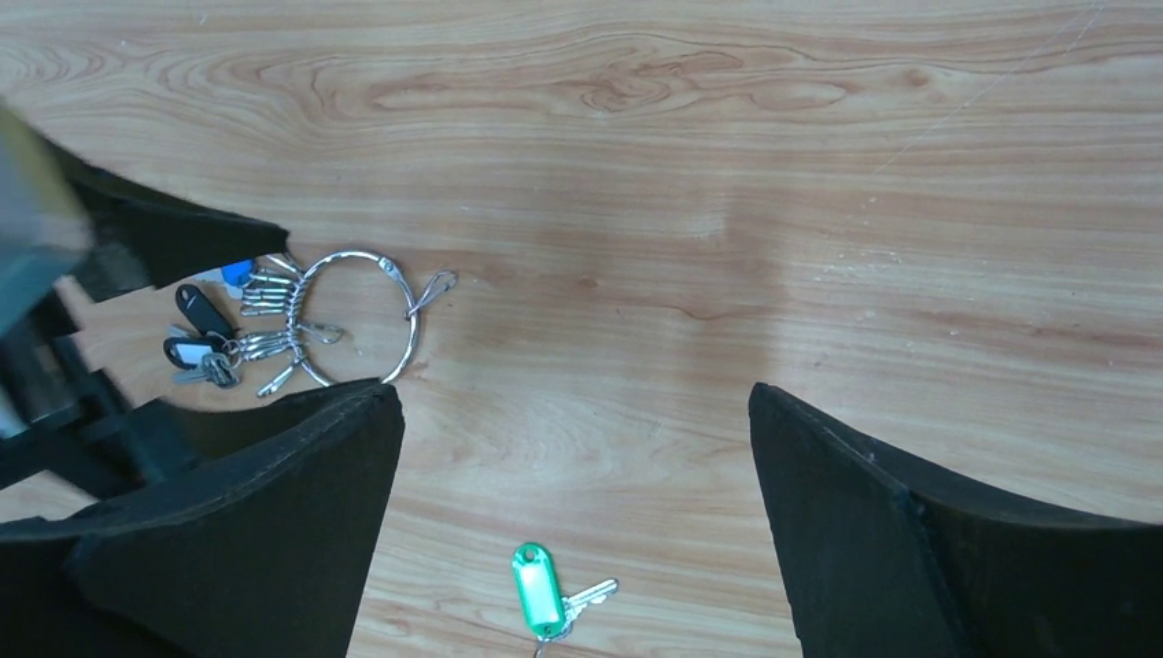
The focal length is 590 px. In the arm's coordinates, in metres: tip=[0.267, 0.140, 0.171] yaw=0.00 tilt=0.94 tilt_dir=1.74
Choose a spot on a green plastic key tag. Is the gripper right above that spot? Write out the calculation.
Green plastic key tag: at (539, 592)
Spot straight below the gripper: (638, 373)
Offset right in the picture ≈ -0.054 m
Offset up in the picture ≈ -0.116 m
Picture right, in the arm's axes = (cos(yaw), sin(yaw)) = (cos(0.00), sin(0.00)) = (1.000, 0.000)
Picture up, in the arm's axes = (-sin(yaw), cos(yaw)) = (0.000, 1.000)
Move = offset right × picture right + offset up × picture up = -0.054 × (1.000, 0.000) + (-0.116) × (0.000, 1.000) = (-0.054, -0.116) m
New position = tip + move = (0.267, 0.140) + (-0.054, -0.116) = (0.213, 0.024) m
Length of the move = √((-0.054)² + (-0.116)²) = 0.128 m
Lined up (within 0.02 m)? 0.128 ≥ 0.02, so no
